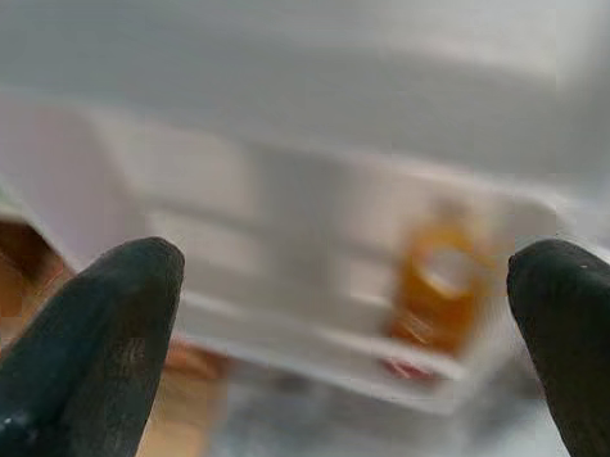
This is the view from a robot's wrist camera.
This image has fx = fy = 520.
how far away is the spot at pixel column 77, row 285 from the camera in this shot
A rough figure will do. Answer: It's 7 cm away.
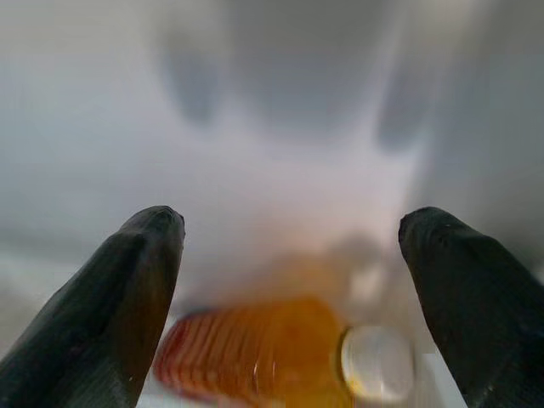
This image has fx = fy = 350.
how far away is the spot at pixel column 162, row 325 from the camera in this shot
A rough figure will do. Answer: It's 8 cm away.
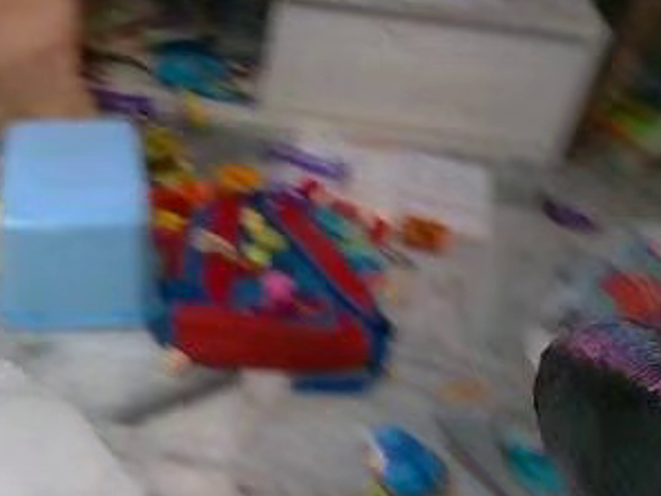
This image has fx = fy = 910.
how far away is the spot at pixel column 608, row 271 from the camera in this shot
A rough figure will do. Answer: It's 120 cm away.
